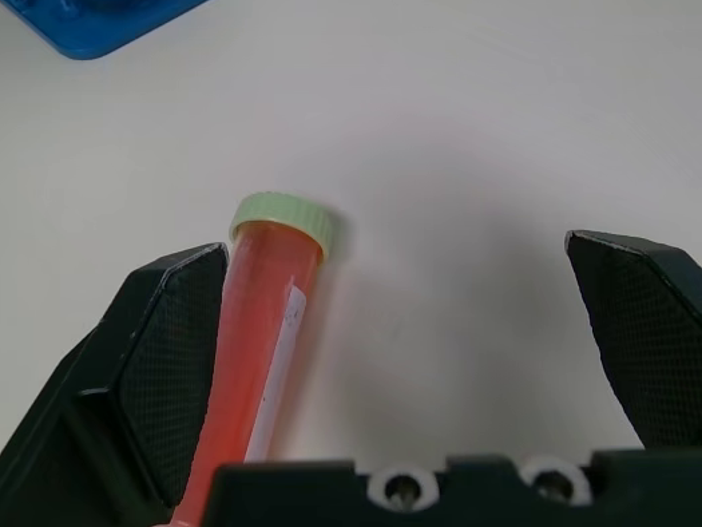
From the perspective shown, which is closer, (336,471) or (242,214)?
(336,471)

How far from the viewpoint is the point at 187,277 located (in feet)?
0.267

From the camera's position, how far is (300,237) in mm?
170

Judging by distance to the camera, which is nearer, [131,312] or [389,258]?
[131,312]

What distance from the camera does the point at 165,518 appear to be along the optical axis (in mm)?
70

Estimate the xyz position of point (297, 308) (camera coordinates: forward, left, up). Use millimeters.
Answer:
(164, 17, -14)

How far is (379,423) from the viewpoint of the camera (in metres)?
0.159

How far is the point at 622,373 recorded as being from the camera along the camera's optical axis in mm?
83

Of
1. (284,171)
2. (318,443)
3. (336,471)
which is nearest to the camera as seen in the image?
(336,471)

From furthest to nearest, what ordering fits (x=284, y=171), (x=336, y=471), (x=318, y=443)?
(x=284, y=171) > (x=318, y=443) > (x=336, y=471)

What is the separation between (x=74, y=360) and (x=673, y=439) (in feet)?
0.255

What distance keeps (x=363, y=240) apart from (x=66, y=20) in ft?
0.601

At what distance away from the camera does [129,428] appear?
0.062m

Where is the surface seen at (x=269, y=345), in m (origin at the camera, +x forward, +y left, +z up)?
(0.154, 0.024, -0.024)

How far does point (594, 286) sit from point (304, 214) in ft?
0.337

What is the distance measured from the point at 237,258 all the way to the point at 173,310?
0.303ft

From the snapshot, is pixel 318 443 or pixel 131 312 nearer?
pixel 131 312

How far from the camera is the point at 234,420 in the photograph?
0.466ft

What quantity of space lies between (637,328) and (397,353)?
0.321 ft

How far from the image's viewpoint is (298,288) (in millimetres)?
166

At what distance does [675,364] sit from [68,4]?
0.282 meters

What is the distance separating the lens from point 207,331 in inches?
3.55

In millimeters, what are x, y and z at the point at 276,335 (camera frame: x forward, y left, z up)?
(156, 22, -21)
